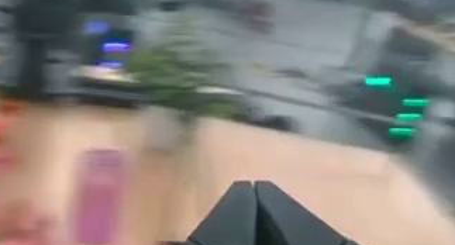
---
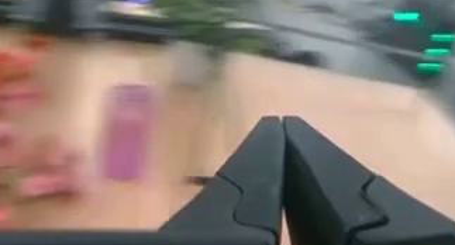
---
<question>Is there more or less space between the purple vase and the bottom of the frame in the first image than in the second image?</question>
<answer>less</answer>
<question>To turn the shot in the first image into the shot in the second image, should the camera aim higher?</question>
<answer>no</answer>
